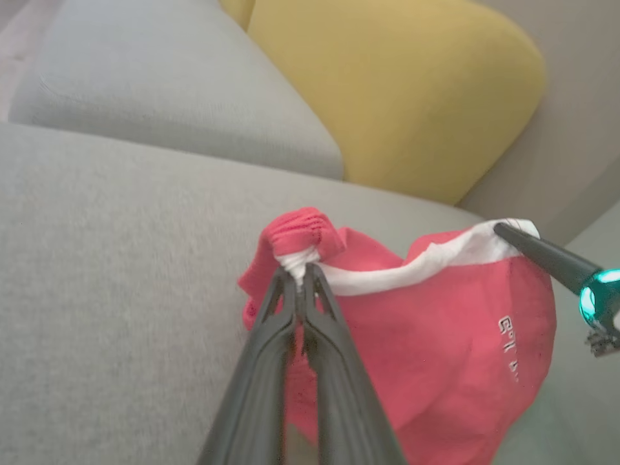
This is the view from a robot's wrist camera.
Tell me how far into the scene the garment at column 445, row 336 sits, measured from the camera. about 17.7 cm
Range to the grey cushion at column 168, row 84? about 49.8 cm
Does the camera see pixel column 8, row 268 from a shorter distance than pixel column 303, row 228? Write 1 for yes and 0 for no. 0
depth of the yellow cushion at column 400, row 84 about 63.4 cm
